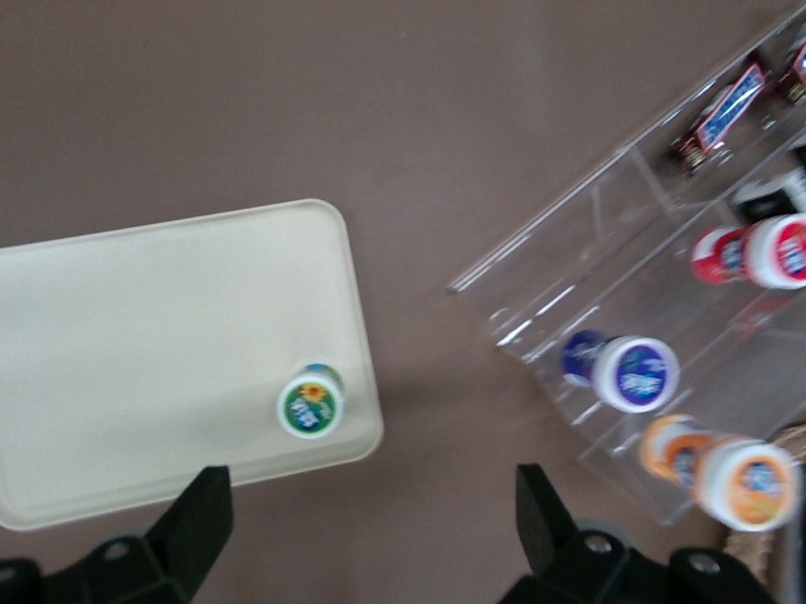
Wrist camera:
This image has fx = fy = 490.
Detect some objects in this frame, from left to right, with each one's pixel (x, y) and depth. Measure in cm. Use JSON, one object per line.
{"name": "white plastic tray", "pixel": [135, 361], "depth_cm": 47.3}
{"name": "white bottle green label", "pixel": [311, 408], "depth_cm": 41.1}
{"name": "clear plastic organizer", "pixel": [612, 256], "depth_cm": 51.6}
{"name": "chocolate candy bar", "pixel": [713, 123], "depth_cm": 47.7}
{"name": "orange and white bottle", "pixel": [747, 483], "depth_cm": 29.1}
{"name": "brown woven basket", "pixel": [753, 549], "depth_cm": 49.8}
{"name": "red and white bottle", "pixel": [770, 253], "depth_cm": 35.6}

